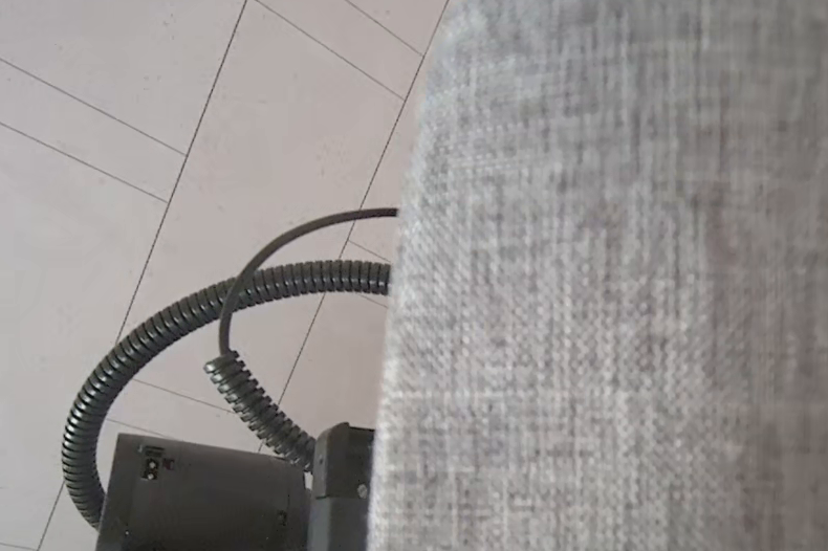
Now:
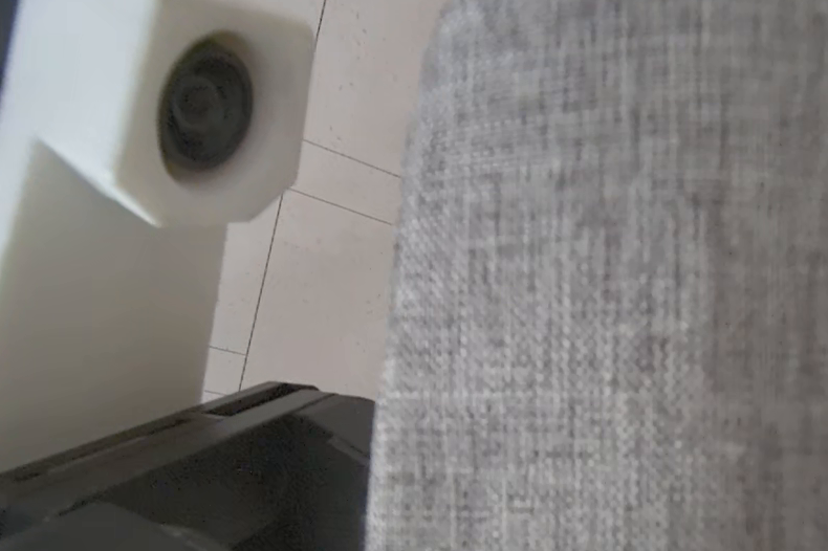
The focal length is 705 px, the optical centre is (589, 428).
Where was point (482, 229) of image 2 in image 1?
moved
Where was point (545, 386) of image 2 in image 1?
moved
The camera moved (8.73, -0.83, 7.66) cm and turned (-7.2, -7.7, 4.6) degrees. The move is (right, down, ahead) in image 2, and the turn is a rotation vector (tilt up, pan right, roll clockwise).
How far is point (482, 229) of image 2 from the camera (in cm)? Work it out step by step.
Match in image 1: it moved, so can't triangulate
Depth by eye ≈ 6.7 cm
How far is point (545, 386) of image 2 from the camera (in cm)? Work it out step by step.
Match in image 1: it moved, so can't triangulate
Depth by eye ≈ 6.7 cm
